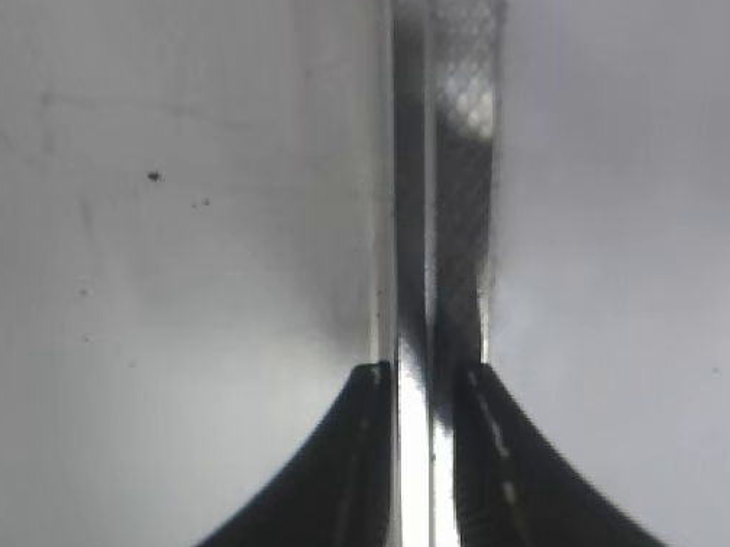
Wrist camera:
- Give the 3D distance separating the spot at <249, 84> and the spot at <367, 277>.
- roughly 4.0cm
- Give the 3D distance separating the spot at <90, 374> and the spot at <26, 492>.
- roughly 3.0cm
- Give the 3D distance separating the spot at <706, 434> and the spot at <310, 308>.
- roughly 8.6cm
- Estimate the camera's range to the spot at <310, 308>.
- Close to 13.3cm.
